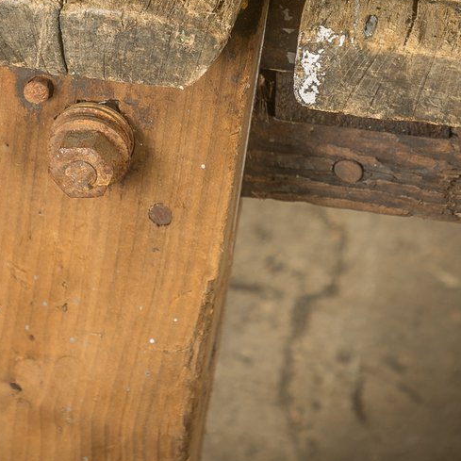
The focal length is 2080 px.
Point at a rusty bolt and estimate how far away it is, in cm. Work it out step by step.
Pixel: (90, 149)
Endpoints: (74, 197), (104, 104)
Apparent span = √((104 − 74)² + (197 − 104)²) = 98 px
True span ≈ 3.3 cm
Depth = focal length × true span / apparent span = 2080 × 3.3 / 98 = 70.0 cm
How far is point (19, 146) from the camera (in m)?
0.729
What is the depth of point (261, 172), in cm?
78.2
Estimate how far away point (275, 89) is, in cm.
75.4
